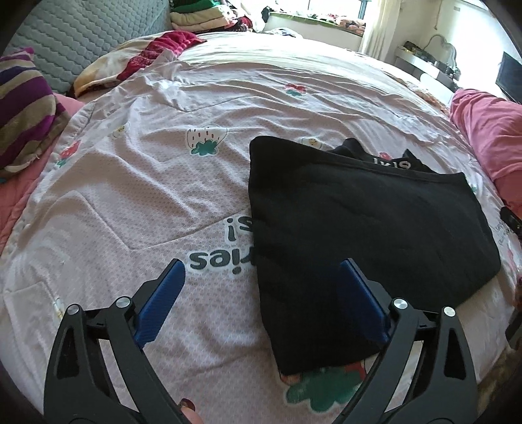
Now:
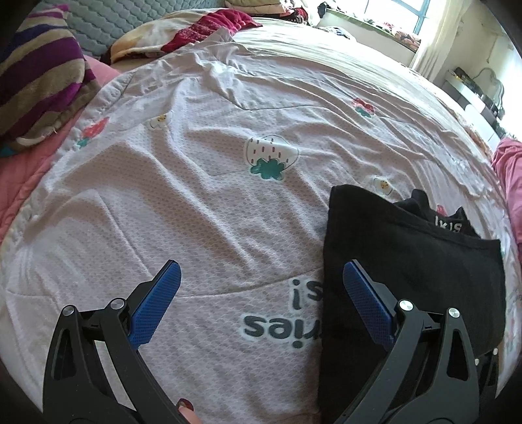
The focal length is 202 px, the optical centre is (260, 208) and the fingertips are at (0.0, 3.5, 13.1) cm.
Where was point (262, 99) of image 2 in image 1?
[201, 101]
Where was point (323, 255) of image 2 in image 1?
[249, 196]
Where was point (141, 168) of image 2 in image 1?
[108, 166]
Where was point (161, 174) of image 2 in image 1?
[123, 165]
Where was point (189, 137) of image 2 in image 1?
[143, 139]
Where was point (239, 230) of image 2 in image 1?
[183, 193]
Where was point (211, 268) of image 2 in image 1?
[163, 223]
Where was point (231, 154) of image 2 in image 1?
[176, 144]
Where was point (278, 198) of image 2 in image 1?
[213, 166]
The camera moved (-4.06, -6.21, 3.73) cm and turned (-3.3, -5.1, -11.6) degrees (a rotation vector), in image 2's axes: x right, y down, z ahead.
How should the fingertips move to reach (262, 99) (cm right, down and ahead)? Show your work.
Same point in image 1: (201, 101)
Lens distortion: too large to triangulate
Depth ≈ 28.2 cm
Right of the camera ≈ 0.3 cm
Down from the camera ≈ -17.0 cm
From the fingertips = (right, down, depth) - fingertips = (0.3, -17.0, 28.2) - (0.0, 3.5, 13.1) = (0.3, -20.5, 15.1) cm
If I closed now, would that point be between the fingertips? no
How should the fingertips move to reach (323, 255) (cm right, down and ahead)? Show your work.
Same point in image 1: (249, 196)
Lens distortion: small
Without the rotation = (249, 196) rotated by (3.3, 5.1, 11.6) degrees = (271, 184)
Disparity in y = 184 - 255 = -71 px
Pixels from centre = 184 - 208 = -24 px
Depth = (focal length × move down - pixels from centre × move ahead) / disparity = (202 × (-6.21) - (-24) × 3.73) / (-71) = (-1254.42 - (-89.52)) / (-71) = -1164.9 / (-71) = 16.4 cm
Right of the camera ≈ 5.4 cm
Down from the camera ≈ 4.0 cm
From the fingertips = (right, down, depth) - fingertips = (5.4, 4.0, 16.4) - (0.0, 3.5, 13.1) = (5.4, 0.5, 3.3) cm
If I closed now, would that point be between the fingertips? no
